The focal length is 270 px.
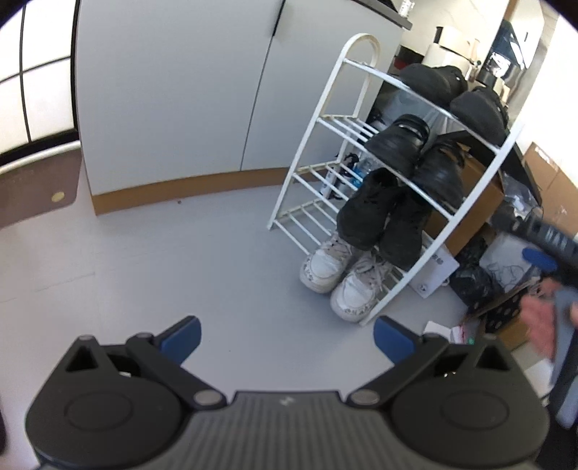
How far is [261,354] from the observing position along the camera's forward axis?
21.35 inches

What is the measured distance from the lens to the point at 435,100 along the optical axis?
1.319ft

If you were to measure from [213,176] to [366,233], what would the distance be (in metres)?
0.546

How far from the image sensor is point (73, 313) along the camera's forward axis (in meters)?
0.447

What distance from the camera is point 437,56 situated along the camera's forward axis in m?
0.782

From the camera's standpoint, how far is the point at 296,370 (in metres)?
0.538

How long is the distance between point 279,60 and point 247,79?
111 mm

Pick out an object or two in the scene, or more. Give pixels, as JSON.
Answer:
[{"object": "white tiered shoe rack", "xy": [365, 62]}]

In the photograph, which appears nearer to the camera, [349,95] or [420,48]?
[349,95]

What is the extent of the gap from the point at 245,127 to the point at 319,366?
69.2 cm

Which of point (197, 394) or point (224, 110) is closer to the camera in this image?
point (197, 394)

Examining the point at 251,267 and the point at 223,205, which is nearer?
the point at 251,267

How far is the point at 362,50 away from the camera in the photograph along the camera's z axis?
27.19 inches

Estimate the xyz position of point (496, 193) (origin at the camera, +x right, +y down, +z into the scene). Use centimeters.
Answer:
(70.6, -20.9, 68.8)

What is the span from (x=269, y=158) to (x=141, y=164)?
1.422 feet

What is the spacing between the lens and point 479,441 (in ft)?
0.120

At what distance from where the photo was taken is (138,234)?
0.664 m

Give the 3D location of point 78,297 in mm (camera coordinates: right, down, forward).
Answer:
(-487, 98, 477)
